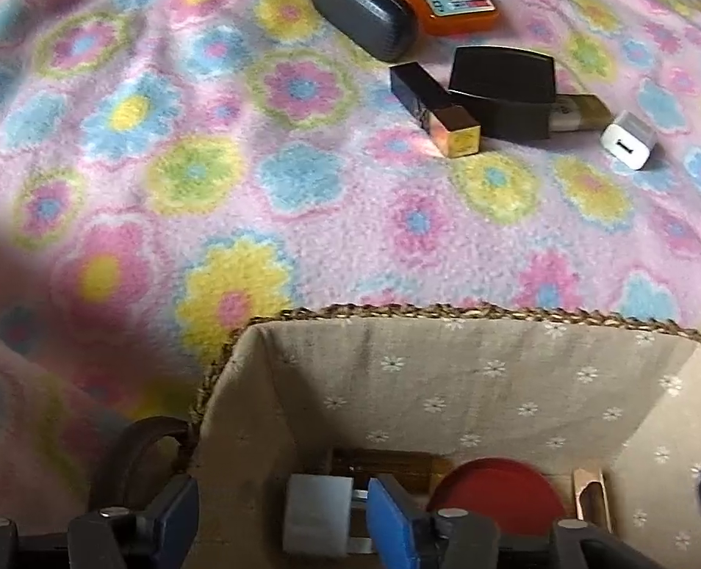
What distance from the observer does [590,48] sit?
401mm

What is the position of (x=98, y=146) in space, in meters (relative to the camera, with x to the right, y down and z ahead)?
(-0.139, -0.083, 0.282)

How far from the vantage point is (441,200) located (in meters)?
0.270

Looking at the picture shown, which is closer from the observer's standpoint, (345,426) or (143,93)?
(345,426)

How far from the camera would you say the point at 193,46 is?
0.333 m

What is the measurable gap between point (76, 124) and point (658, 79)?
17.54 inches

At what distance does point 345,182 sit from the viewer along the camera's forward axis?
10.72 inches

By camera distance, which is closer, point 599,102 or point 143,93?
point 143,93

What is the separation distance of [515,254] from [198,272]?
15.2 cm

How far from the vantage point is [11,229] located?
253 millimetres

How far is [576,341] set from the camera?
9.03 inches

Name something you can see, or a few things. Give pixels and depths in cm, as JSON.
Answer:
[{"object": "basket", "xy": [494, 350], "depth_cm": 23.2}, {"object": "flowered blanket", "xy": [134, 191], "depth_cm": 26.1}, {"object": "white charger", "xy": [626, 139], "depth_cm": 32.8}, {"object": "grey plug", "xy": [318, 515], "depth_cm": 21.9}, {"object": "red round lid", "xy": [497, 493], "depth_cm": 25.3}, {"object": "black box", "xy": [502, 90], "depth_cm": 29.6}]

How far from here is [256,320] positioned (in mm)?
223

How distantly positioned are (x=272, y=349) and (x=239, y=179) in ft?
0.308

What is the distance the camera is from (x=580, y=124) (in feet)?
1.105

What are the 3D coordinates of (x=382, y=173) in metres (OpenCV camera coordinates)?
(0.017, -0.057, 0.278)

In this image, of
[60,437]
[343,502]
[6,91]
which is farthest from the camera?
[6,91]

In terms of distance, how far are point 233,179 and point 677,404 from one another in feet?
0.812
